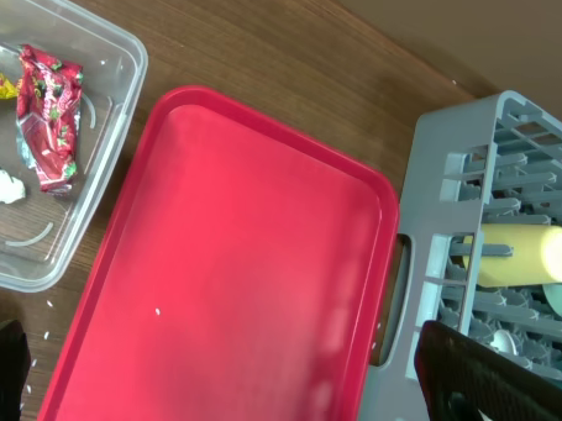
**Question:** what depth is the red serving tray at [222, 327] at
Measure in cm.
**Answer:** 38.0 cm

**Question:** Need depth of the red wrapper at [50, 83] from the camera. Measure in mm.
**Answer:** 332 mm

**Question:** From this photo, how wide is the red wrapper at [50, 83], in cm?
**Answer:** 4.7 cm

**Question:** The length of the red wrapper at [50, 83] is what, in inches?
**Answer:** 4.3 in

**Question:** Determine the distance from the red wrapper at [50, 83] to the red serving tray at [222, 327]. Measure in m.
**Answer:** 0.266 m

